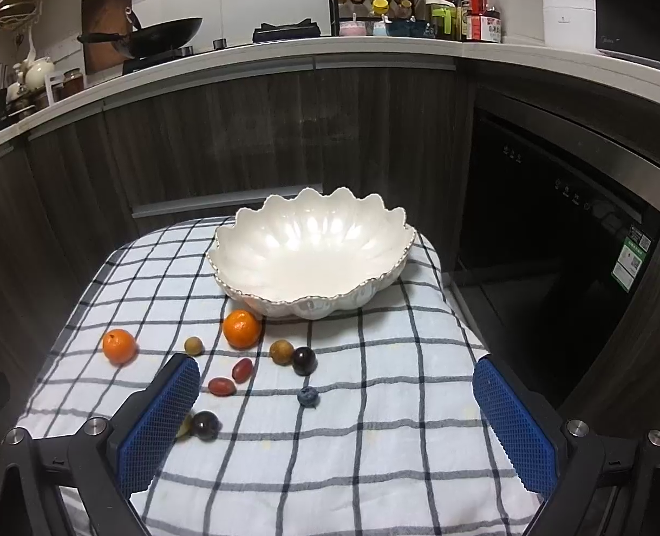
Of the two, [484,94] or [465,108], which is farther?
[465,108]

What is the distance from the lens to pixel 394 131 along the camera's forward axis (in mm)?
797

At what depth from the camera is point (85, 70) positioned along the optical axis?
38.87 inches

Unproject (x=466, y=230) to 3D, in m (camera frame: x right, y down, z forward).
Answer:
(0.393, -0.107, 0.907)

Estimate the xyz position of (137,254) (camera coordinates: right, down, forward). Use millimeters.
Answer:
(-364, -23, 559)

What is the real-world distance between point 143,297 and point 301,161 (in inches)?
21.23

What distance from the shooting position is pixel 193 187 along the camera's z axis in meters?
0.856

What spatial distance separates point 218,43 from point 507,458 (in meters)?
1.015

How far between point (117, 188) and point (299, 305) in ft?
2.660

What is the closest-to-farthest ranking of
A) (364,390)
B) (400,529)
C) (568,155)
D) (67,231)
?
1. (400,529)
2. (364,390)
3. (568,155)
4. (67,231)

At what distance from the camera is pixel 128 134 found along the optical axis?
73.8cm

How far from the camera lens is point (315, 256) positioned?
0.516 m

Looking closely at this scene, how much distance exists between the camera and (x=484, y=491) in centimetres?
21.3

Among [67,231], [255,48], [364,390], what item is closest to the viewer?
[364,390]

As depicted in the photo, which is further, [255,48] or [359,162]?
[359,162]

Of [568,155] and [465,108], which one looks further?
[465,108]

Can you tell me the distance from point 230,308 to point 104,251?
0.815 metres

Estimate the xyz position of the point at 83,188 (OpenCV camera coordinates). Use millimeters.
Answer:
(-769, -239, 811)

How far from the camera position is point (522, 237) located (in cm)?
61.8

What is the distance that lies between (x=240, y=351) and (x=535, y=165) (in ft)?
1.921

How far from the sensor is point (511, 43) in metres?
0.682

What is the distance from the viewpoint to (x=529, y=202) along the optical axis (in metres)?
0.567

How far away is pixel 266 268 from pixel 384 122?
0.519 meters
